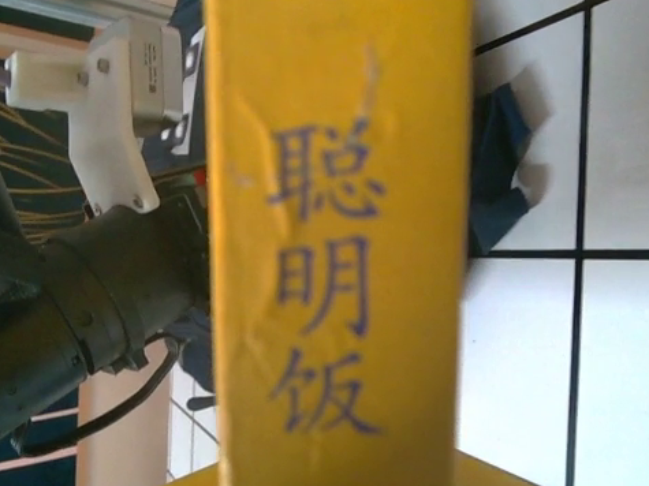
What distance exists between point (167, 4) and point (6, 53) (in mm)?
213

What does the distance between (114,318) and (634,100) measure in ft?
0.69

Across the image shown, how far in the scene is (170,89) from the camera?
24.2 cm

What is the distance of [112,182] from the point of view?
234 millimetres

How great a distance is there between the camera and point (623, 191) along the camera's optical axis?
20.1cm

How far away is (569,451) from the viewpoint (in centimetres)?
21.2

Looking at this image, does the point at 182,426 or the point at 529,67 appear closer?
the point at 529,67

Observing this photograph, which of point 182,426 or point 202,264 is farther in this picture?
point 182,426

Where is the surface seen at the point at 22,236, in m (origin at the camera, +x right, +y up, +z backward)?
(-0.099, 0.002, -0.176)

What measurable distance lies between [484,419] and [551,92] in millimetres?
150

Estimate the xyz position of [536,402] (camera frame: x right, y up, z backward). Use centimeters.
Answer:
(9.1, -6.8, -22.7)

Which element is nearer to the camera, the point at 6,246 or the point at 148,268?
the point at 6,246

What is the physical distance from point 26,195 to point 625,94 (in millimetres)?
703

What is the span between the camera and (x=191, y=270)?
0.767 feet

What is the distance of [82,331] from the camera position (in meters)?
0.20

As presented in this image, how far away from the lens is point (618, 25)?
0.678 ft

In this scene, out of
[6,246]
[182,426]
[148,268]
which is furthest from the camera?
[182,426]

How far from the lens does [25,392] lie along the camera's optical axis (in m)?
0.18

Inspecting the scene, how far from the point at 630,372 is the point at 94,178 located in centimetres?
23.1

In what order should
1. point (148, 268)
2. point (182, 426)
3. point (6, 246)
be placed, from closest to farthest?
point (6, 246), point (148, 268), point (182, 426)

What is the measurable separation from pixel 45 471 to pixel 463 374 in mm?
662

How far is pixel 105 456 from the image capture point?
726 mm

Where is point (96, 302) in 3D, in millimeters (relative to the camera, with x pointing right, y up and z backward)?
(-86, -23, -202)
